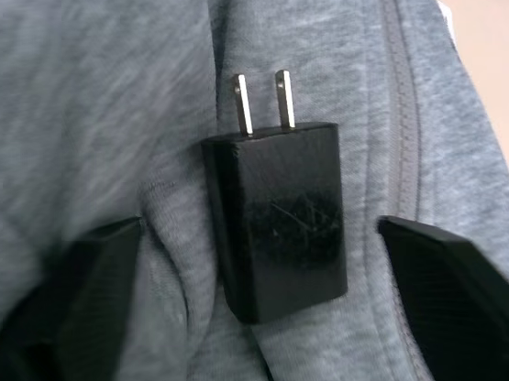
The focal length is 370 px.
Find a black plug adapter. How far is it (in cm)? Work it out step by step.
Pixel: (272, 178)
Edge pixels: (211, 204), (340, 185)
Size in the image = √((340 − 211)² + (204 − 185)²) = 130 px
True size ≈ 3.5 cm
Distance = focal length × true size / size in the image = 370 × 3.5 / 130 = 10.0 cm
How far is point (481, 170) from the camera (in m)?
0.132
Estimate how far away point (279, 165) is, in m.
0.091
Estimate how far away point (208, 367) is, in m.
0.100
